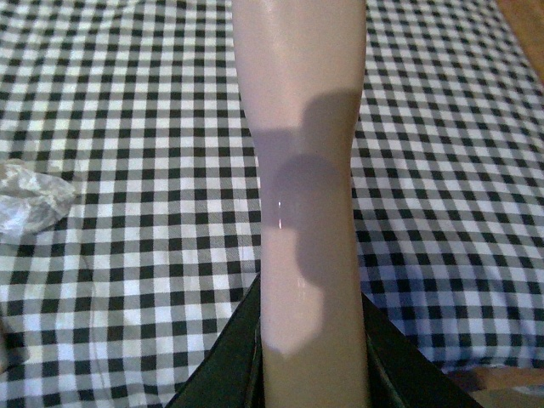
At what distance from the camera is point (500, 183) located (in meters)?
0.271

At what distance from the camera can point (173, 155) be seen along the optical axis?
0.811 feet

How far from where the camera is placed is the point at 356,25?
0.306 ft

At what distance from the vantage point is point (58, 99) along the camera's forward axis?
0.834 ft

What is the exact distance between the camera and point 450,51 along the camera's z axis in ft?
1.072

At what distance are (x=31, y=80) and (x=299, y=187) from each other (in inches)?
10.97

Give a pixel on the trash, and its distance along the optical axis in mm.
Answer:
(30, 203), 212 mm

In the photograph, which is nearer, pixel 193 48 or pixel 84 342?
pixel 84 342

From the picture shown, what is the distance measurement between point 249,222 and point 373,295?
0.318 ft

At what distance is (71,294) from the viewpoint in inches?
7.97

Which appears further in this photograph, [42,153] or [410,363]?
[42,153]

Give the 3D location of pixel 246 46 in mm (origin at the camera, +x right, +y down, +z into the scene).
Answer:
(-7, -45, 94)

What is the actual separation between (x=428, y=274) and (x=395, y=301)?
33mm

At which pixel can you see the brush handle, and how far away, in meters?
(306, 188), 0.079 meters

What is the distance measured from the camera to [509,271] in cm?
24.2

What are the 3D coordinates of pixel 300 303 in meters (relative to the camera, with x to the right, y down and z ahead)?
(0.006, 0.020, 0.071)

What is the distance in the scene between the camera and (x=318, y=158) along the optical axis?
0.265 feet

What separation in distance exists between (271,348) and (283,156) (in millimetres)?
44

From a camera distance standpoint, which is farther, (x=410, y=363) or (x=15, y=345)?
(x=15, y=345)
